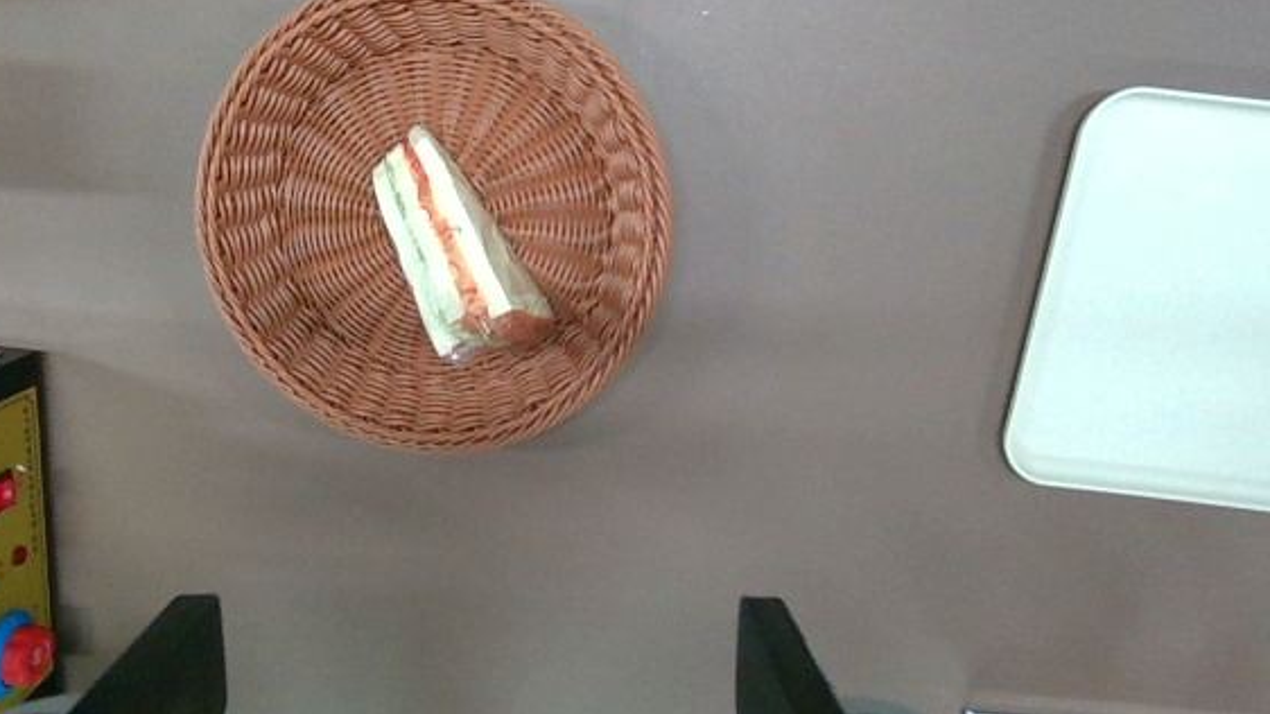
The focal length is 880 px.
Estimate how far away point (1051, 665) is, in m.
0.639
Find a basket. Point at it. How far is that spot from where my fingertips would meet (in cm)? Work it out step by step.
Where the fingertips would meet: at (487, 611), depth ≈ 16.3 cm
Basket: at (276, 229), depth ≈ 57.8 cm
Ahead = object depth − fingertip depth = 57.8 − 16.3 = 41.5 cm
Right of the fingertips ≈ -17.0 cm
Down from the fingertips ≈ -11.9 cm
Straight-line distance = √(ahead² + right² + down²) = √(41.5² + (-17.0)² + (-11.9)²) = 46.4 cm
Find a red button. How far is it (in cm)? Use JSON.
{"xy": [1, 495], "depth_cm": 58.4}
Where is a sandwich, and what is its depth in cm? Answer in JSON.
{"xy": [457, 247], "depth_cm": 49.1}
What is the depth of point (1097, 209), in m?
0.560
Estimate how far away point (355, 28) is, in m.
0.524
